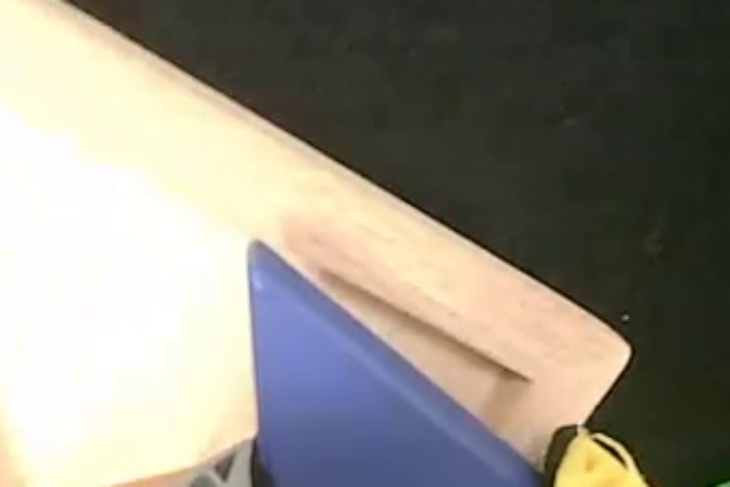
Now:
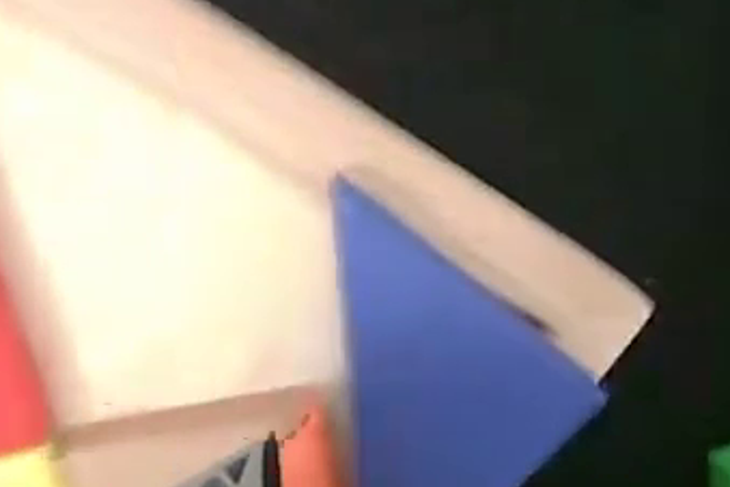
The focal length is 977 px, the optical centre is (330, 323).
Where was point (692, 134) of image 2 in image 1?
[657, 166]
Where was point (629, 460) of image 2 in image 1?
out of view
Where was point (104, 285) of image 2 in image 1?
[38, 355]
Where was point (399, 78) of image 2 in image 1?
[347, 120]
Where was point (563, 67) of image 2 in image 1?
[519, 102]
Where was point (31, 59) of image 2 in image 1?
out of view
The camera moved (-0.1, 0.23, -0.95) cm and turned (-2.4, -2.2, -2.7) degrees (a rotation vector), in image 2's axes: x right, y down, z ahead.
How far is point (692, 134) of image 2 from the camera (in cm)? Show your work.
Match in image 1: (657, 166)
Lens distortion: small
Without the rotation = (657, 166) rotated by (2.4, 2.2, 2.7) degrees = (710, 138)
Parallax in x = 710 − 692 = 18 px
Pixels from centre = 710 − 330 = 380 px
Depth = (focal length × move right − pixels from centre × move ahead) ÷ parallax = (977 × (-0.1) − 380 × (-0.95)) ÷ 18 = (-97.7 − (-361)) ÷ 18 = 263.3 ÷ 18 = 14.6 cm
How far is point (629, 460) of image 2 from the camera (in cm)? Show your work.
Match in image 1: out of view, so can't triangulate
Depth by eye ≈ 15.8 cm
